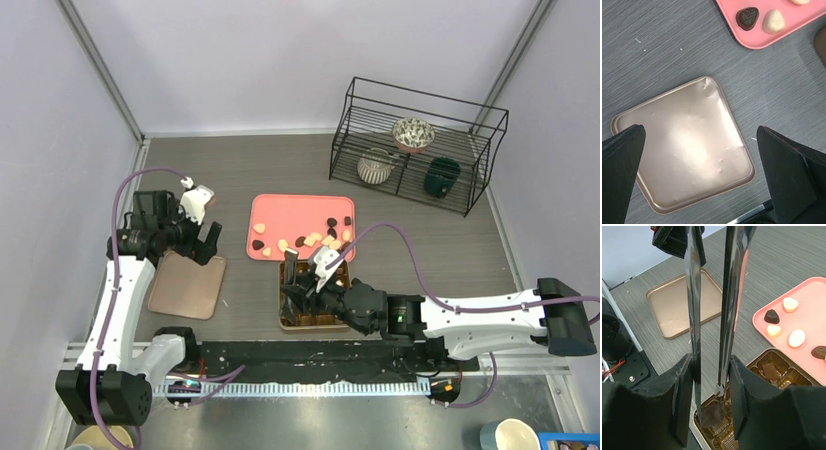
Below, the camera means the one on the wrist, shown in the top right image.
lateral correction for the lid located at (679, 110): Left.
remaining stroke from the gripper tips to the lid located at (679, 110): 11.0cm.
